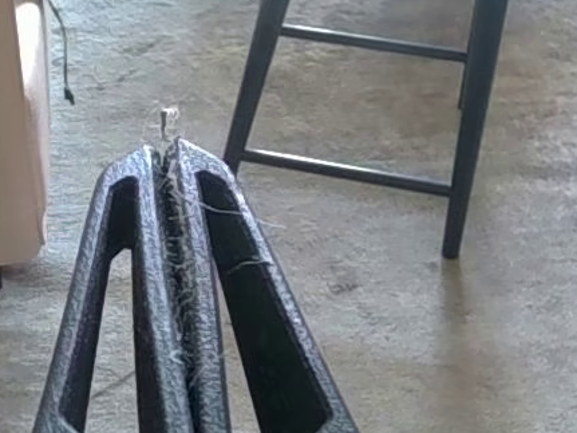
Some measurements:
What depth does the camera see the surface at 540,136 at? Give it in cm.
165.9cm, roughly.
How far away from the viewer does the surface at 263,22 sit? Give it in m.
It's 1.215m away.
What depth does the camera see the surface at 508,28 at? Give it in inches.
73.3in.
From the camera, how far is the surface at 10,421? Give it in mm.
Roughly 1153mm.
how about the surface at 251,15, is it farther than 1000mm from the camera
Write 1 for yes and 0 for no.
1
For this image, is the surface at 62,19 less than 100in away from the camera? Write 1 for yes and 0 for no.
1
